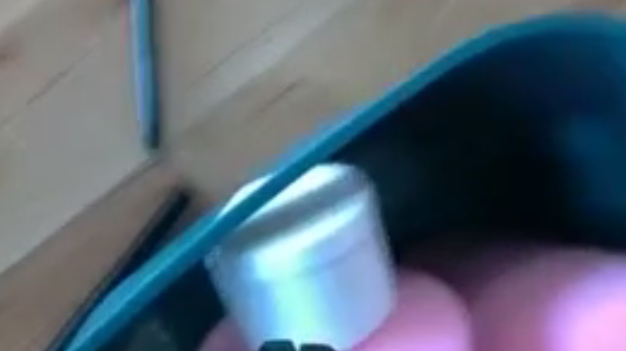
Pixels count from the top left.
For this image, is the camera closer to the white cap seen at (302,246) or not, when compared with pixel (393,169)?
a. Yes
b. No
a.
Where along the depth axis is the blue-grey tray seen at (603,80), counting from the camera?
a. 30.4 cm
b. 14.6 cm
b.
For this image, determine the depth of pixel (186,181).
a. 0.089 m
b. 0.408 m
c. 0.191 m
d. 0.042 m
c.
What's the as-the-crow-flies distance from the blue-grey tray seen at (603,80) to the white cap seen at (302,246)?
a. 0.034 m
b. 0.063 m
b.
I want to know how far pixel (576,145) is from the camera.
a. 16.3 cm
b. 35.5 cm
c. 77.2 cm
a.
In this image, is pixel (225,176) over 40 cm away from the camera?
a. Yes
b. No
b.
